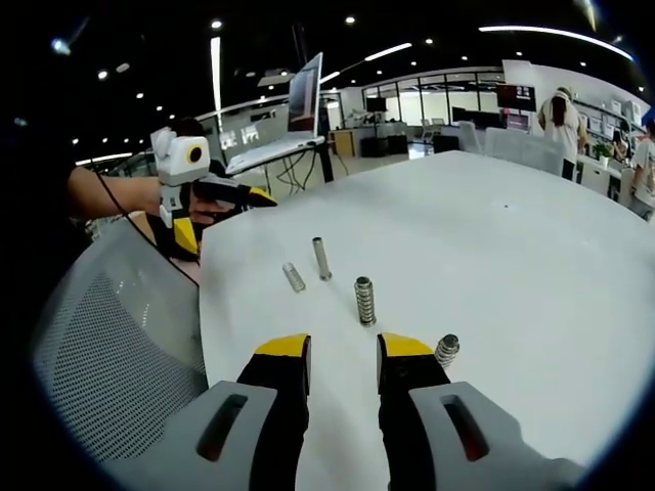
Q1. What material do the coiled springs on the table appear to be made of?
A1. Metal

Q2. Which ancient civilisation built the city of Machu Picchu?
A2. Machu Picchu was built by the Inca civilisation.

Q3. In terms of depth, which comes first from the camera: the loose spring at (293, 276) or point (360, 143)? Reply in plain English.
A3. Pretty sure it's the loose spring at (293, 276).

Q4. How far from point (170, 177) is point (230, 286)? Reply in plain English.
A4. I'd say 7.3 in.

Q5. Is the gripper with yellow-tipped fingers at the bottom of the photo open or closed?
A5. It is open.

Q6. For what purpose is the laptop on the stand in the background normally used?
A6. It is normally used for computing tasks such as writing, browsing and running software.

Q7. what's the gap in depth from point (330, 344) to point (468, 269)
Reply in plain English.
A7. Around 2.0 in deeper.

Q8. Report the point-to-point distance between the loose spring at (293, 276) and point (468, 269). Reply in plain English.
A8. I'd say 9.4 in.

